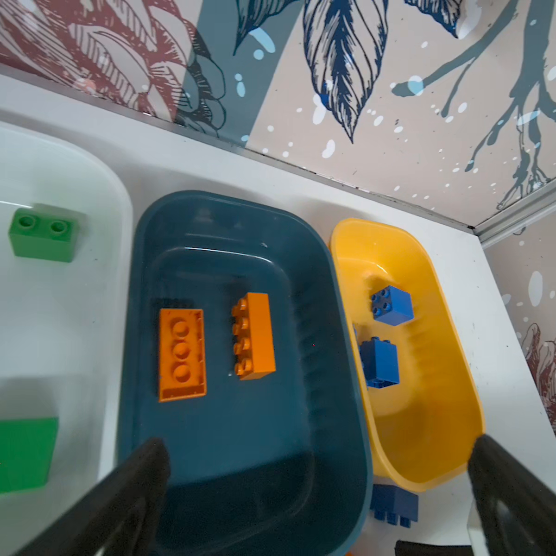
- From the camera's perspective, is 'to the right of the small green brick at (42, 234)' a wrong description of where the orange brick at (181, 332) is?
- No
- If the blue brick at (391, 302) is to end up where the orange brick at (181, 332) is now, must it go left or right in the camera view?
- Left
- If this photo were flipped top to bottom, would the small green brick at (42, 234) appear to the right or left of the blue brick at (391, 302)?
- Left
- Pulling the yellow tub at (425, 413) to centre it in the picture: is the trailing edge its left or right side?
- Right
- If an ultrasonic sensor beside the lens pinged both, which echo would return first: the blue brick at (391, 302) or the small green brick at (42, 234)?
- The small green brick
